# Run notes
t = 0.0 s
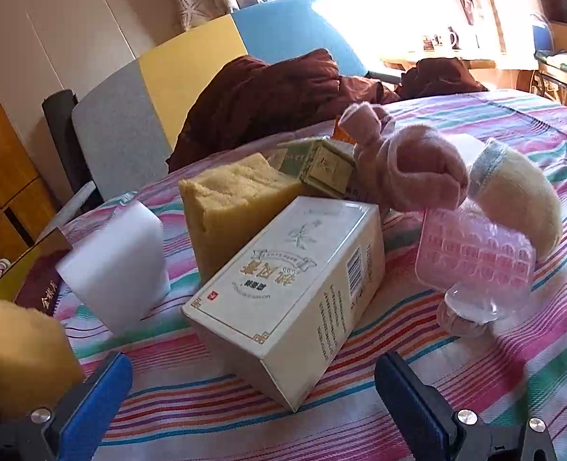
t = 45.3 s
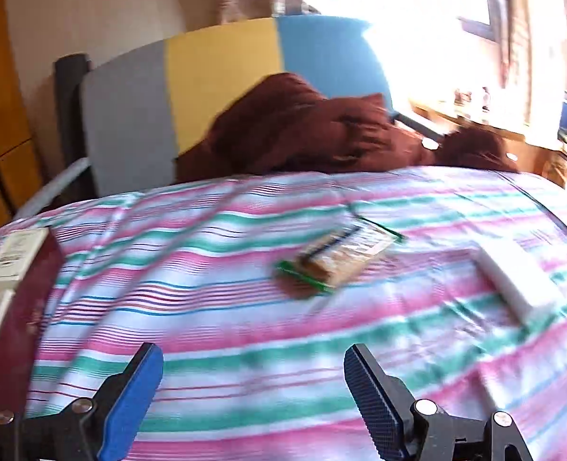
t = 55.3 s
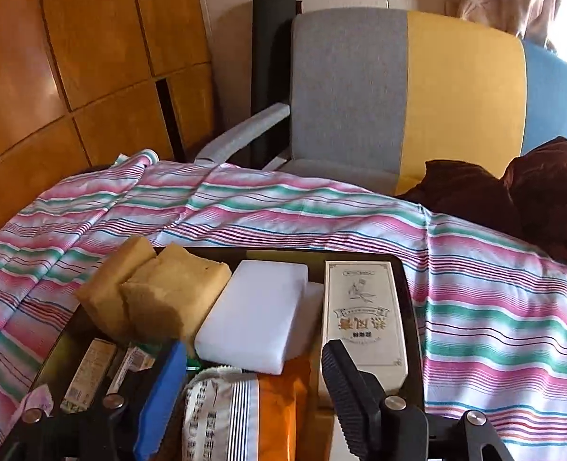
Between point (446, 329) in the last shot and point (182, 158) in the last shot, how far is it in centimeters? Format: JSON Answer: {"result_cm": 116.4}
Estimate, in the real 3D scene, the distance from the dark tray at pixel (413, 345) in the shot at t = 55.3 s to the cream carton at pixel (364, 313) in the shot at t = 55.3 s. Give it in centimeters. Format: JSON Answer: {"result_cm": 3.8}
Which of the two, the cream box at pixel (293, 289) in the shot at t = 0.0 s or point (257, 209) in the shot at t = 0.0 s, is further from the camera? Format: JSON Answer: {"result": "point (257, 209) in the shot at t = 0.0 s"}
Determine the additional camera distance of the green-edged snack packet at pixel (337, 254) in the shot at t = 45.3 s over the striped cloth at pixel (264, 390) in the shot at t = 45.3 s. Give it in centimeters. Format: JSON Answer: {"result_cm": 8.8}
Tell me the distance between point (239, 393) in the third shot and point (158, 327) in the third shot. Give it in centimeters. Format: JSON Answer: {"result_cm": 7.4}
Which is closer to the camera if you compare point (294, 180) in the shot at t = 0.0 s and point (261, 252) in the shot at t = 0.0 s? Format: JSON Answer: {"result": "point (261, 252) in the shot at t = 0.0 s"}
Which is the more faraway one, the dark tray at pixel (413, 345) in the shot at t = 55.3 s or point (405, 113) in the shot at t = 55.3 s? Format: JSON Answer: {"result": "point (405, 113) in the shot at t = 55.3 s"}
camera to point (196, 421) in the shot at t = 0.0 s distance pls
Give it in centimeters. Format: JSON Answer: {"result_cm": 11.8}
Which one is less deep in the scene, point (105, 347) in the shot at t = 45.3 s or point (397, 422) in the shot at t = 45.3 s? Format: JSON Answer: {"result": "point (397, 422) in the shot at t = 45.3 s"}
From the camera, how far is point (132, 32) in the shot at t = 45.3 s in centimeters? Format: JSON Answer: {"result_cm": 91.3}
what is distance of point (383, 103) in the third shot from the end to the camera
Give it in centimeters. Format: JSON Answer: {"result_cm": 48.0}
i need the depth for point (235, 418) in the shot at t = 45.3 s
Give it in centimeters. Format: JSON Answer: {"result_cm": 14.7}
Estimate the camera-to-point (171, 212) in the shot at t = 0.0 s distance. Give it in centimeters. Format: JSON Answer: {"result_cm": 32.1}
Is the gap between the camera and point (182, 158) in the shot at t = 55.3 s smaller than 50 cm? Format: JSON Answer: {"result": false}
